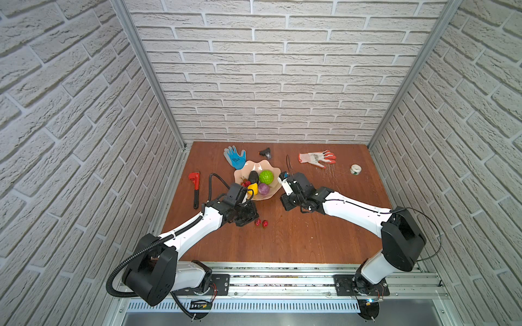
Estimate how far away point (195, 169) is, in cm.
112.5
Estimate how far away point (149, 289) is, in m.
0.409
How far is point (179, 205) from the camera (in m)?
0.974
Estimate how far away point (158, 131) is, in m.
1.007
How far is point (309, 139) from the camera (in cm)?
125.7
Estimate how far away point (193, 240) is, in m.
0.506
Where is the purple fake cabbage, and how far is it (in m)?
(263, 189), 0.967 m
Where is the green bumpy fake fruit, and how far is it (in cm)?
(266, 177), 99.4 cm
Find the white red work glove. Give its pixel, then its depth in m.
(317, 158), 1.177 m
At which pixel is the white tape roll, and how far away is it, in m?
(356, 169), 1.105 m
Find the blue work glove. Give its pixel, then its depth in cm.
(237, 161), 114.4 cm
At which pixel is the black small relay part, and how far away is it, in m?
(266, 152), 1.187 m
